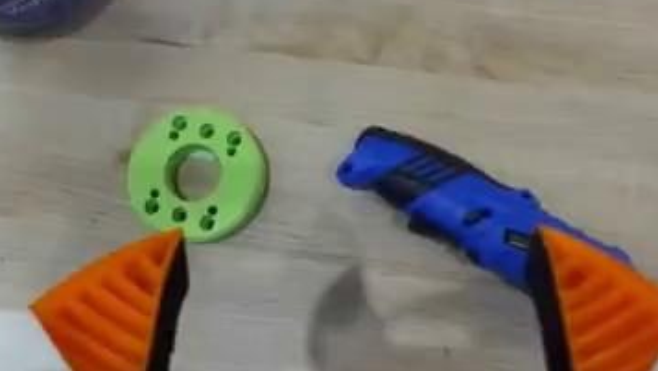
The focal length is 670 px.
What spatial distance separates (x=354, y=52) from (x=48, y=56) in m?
0.218

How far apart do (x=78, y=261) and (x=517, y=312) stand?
29.2cm

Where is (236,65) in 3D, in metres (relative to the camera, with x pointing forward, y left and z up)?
(0.473, 0.064, 0.083)

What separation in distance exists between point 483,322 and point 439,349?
0.109 ft

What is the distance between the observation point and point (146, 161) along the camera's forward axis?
44.4cm

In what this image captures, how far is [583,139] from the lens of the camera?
439 millimetres

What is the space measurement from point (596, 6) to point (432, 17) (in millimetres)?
110

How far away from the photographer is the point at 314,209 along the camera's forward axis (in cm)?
44.8

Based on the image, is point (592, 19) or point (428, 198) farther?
point (592, 19)

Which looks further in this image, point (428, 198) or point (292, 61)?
point (292, 61)

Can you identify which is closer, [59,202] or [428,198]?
[428,198]

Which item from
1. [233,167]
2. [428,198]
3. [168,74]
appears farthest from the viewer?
[168,74]

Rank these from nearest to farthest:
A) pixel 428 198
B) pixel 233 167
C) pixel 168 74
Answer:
pixel 428 198 < pixel 233 167 < pixel 168 74

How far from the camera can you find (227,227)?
1.414ft

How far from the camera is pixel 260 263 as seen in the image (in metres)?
0.445

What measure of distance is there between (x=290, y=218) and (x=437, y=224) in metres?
0.105

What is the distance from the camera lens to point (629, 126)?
43.8 cm

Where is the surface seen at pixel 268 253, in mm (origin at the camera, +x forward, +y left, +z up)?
(446, 40, -45)

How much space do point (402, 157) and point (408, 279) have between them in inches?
3.35

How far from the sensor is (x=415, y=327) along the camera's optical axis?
0.427 m

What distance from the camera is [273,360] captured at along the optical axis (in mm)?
432

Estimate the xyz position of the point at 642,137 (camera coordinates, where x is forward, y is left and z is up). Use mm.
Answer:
(436, -204, 31)

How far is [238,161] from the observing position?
438mm
